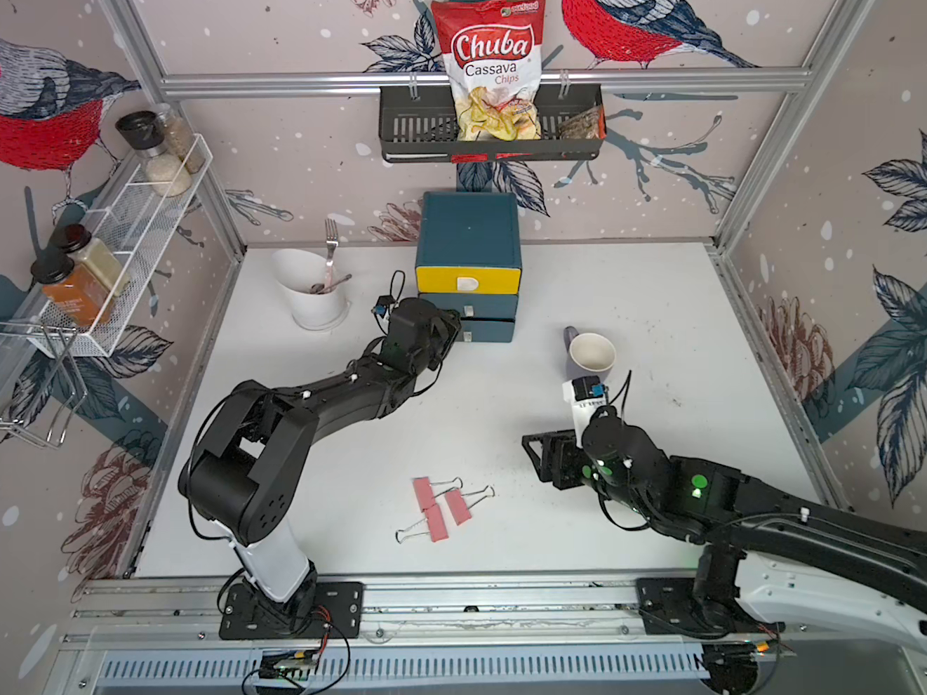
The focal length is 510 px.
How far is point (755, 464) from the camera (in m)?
0.888
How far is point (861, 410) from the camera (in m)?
0.868
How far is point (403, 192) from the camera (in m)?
1.184
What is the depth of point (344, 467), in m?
0.919
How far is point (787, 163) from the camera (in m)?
1.041
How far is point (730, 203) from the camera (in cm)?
119.3
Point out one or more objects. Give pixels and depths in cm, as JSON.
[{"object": "metal fork", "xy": [332, 229], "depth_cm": 104.3}, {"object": "black wire basket", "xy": [577, 133], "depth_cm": 90.8}, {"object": "white utensil cup", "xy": [325, 306], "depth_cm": 100.1}]
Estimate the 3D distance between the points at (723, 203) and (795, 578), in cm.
85.7
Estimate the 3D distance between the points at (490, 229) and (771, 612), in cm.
67.6
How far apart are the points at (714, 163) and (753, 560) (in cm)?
81.5
